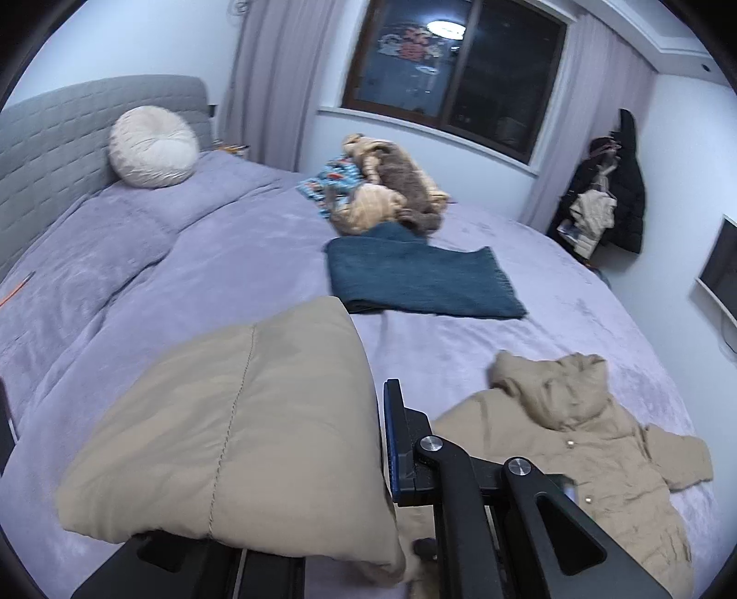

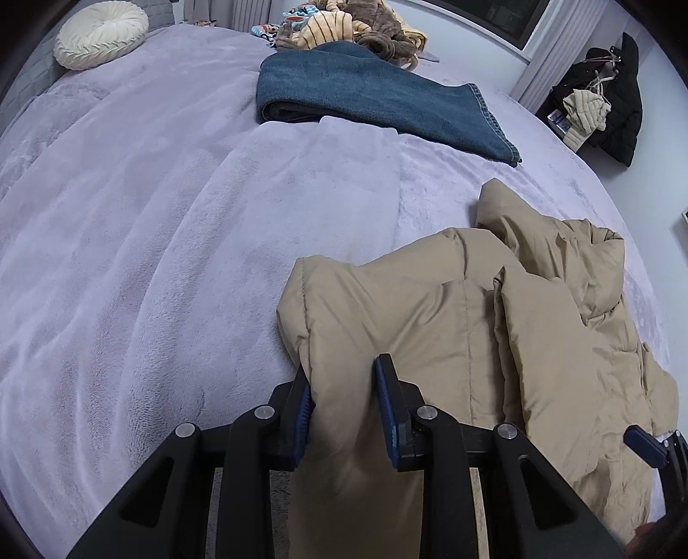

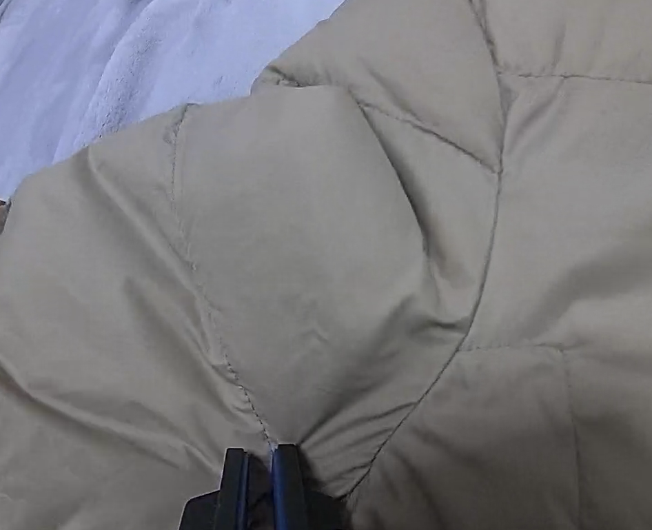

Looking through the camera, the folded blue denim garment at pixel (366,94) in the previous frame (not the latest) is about 11 inches away.
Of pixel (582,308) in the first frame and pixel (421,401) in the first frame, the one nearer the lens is pixel (421,401) in the first frame.
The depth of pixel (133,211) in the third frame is 5 inches.
